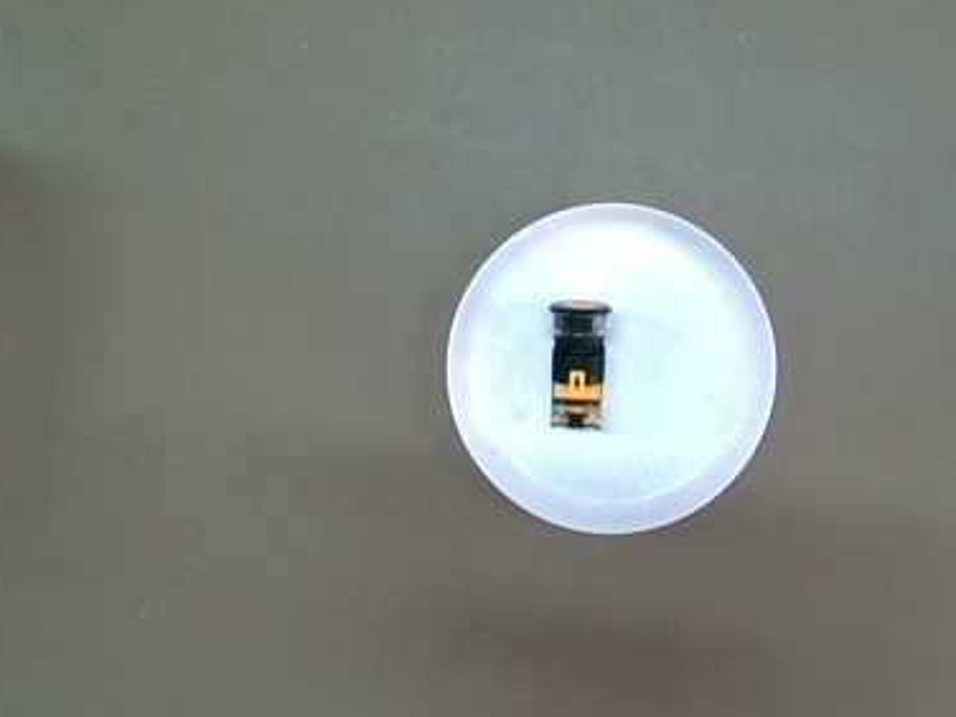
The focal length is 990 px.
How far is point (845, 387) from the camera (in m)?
0.568
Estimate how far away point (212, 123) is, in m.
0.551
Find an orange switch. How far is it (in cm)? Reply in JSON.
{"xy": [580, 362], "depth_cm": 53.3}
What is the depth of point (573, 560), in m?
0.592
